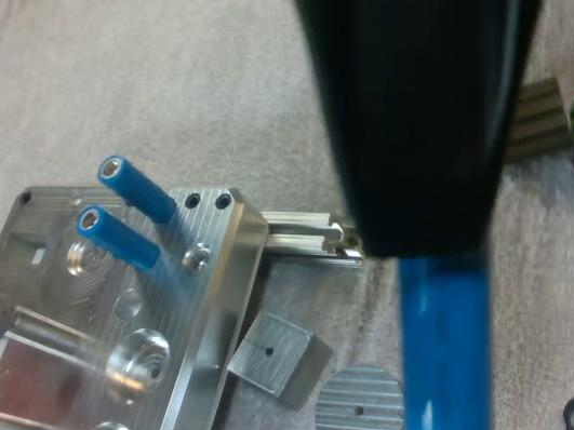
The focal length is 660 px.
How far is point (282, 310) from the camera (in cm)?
40.6
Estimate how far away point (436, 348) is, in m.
0.12
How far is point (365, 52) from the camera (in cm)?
8.9
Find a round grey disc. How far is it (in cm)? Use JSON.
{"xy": [359, 411], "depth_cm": 33.3}
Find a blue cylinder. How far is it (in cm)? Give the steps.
Position in the image: (119, 175)
Edges: (103, 162), (170, 217)
Span in pixels = sqrt((170 - 103)^2 + (217 - 162)^2) = 87 px
Physical span ≈ 4.7 cm
Distance = focal length * physical span / span in pixels = 660 * 4.7 / 87 = 35.7 cm
